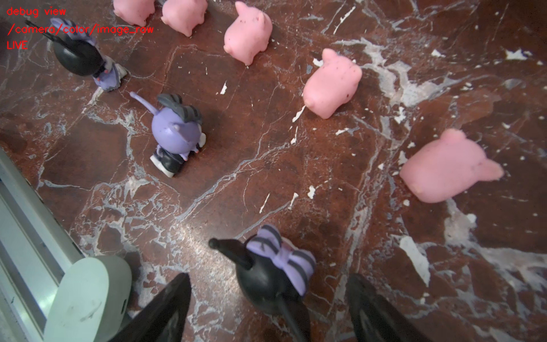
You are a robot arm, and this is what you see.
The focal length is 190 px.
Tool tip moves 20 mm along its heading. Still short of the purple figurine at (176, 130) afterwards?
Yes.
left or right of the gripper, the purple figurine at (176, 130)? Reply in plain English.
Left, as far as I can tell.
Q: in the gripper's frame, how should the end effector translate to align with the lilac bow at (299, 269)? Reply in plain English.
13 mm right and 19 mm up, roughly.
